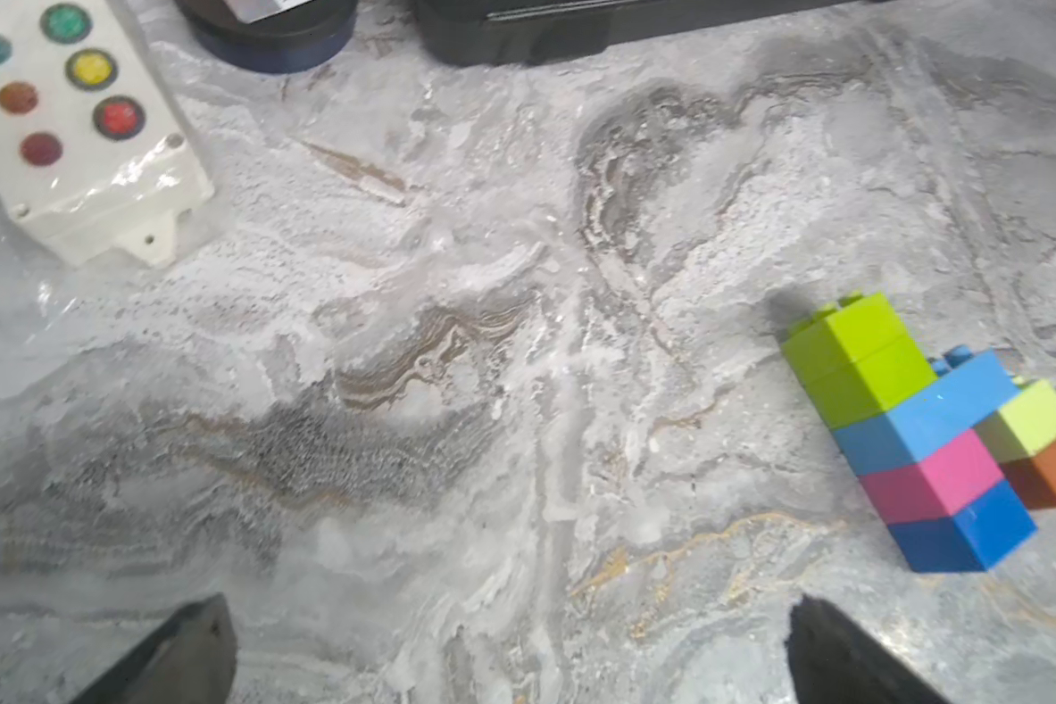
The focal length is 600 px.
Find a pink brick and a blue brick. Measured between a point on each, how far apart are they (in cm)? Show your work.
Pink brick: at (931, 489), depth ~ 21.3 cm
Blue brick: at (890, 441), depth ~ 22.2 cm
Difference across the image ~ 1.7 cm
Depth difference = 22.2 - 21.3 = 0.9 cm
Distance = sqrt(difference across the image**2 + depth difference**2) = sqrt(1.7**2 + 0.9**2) = 1.9 cm
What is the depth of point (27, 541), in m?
0.184
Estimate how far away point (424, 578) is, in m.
0.199
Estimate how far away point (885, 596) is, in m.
0.227
